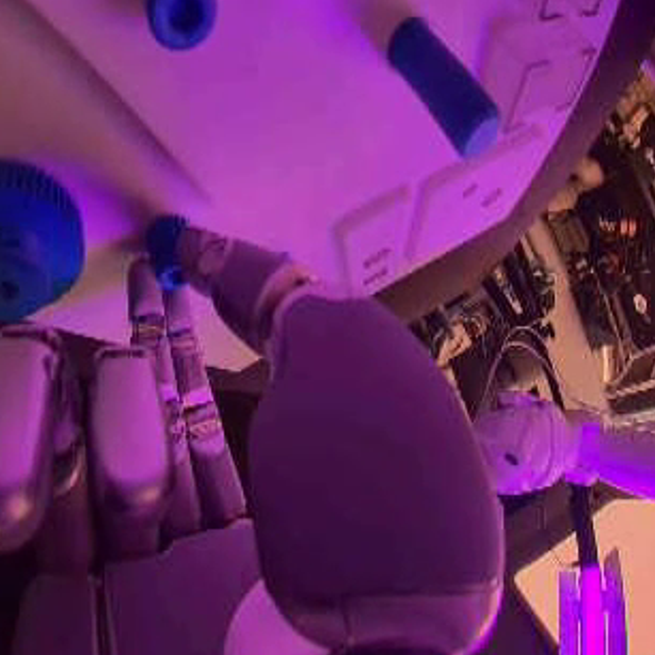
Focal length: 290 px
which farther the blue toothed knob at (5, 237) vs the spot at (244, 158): spot at (244, 158)
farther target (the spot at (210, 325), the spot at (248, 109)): spot at (210, 325)
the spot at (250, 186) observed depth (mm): 112
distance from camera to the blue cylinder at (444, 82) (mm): 70
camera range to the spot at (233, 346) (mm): 265
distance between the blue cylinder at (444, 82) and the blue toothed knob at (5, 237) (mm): 131
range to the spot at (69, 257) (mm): 70
